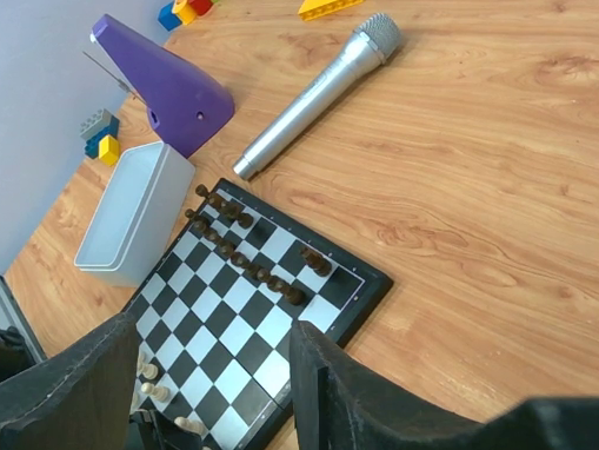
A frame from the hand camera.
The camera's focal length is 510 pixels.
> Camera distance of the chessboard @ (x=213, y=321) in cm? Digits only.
52.1
